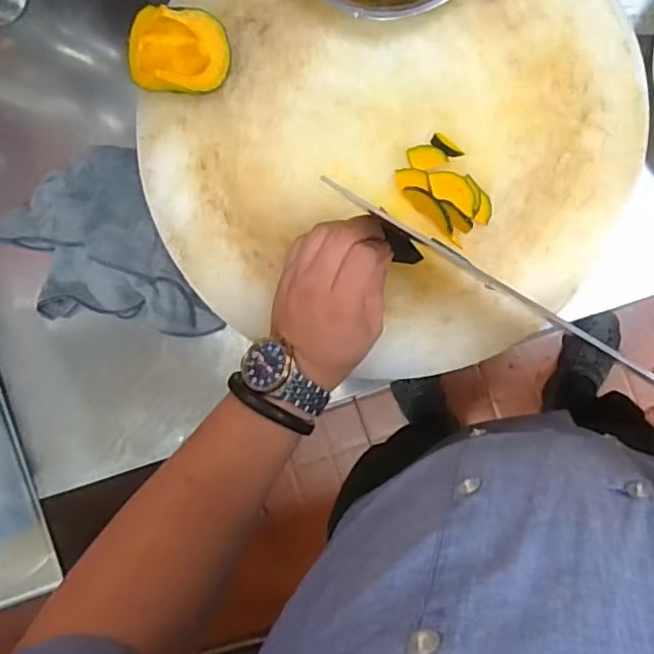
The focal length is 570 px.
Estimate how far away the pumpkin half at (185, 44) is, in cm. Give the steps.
Opposite edges: (127, 50), (230, 50)
Real span ≈ 8.2 cm
Apparent span = 230 − 127 = 103 px
Depth = focal length × real span ÷ apparent span = 570 × 8.2 ÷ 103 = 45.4 cm
